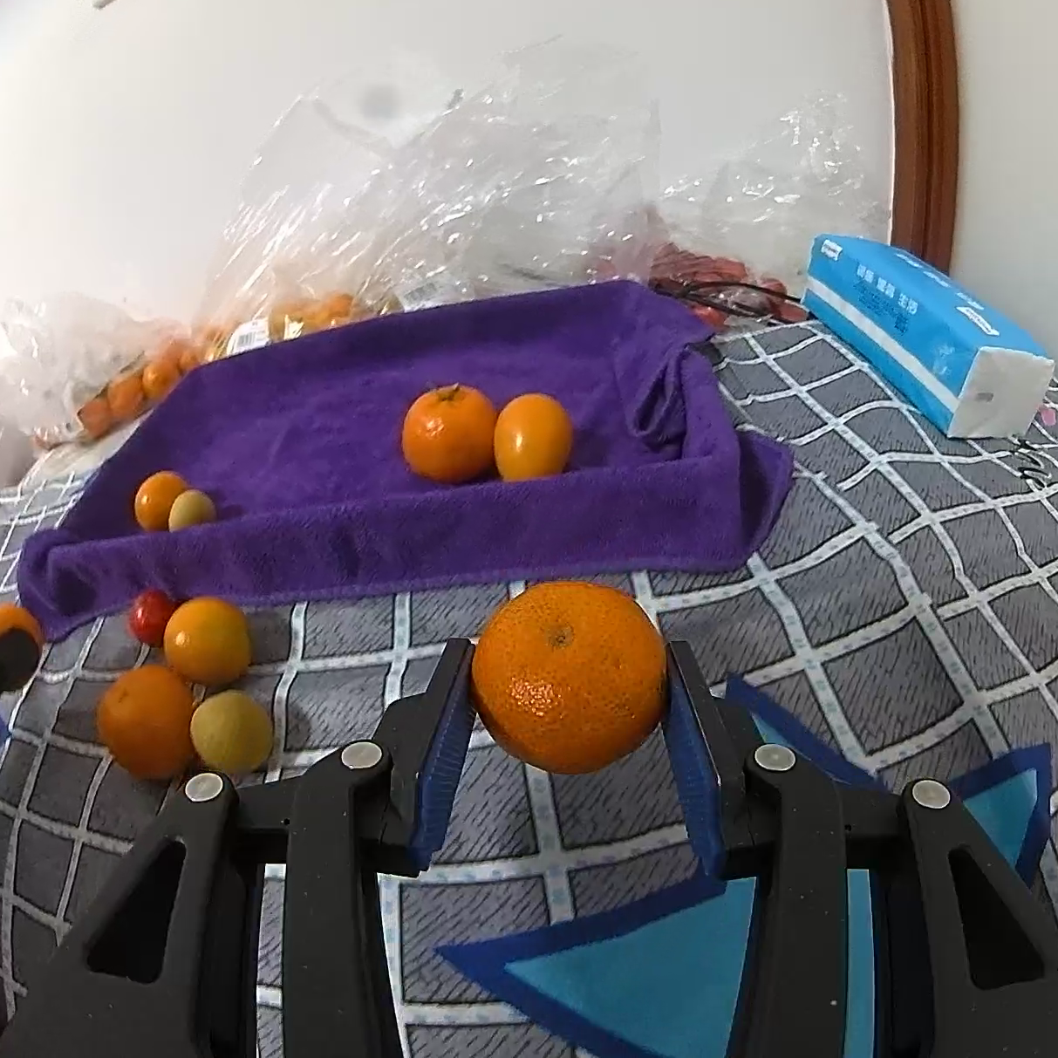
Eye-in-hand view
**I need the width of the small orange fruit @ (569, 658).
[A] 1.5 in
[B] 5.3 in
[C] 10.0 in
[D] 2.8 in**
A

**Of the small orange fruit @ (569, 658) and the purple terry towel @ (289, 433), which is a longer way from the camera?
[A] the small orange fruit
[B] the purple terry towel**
B

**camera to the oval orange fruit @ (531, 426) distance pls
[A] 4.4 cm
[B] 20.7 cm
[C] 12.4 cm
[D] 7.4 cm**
B

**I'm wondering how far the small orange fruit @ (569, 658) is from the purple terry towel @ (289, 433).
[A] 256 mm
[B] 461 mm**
A

